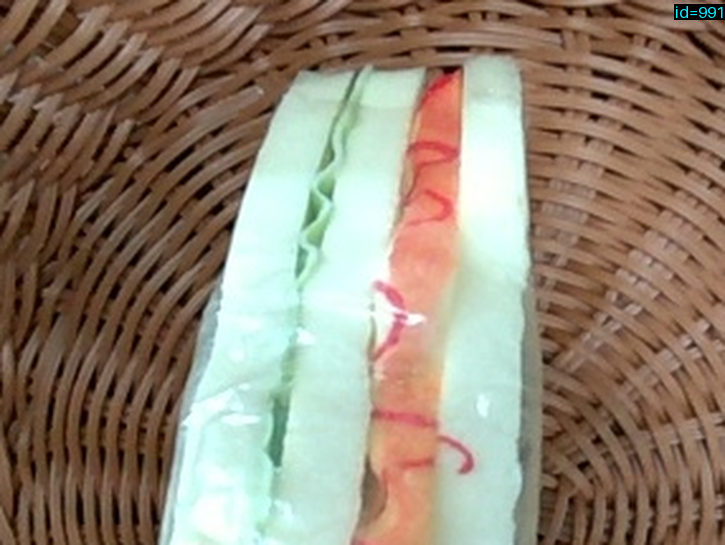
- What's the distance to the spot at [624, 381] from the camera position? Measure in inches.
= 8.7
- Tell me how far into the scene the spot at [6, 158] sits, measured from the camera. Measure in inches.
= 8.2
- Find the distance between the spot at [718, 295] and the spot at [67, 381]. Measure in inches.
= 5.9
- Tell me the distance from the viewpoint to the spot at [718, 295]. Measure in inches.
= 8.5
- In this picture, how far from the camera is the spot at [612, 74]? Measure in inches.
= 8.4
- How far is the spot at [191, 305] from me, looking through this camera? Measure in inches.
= 8.9
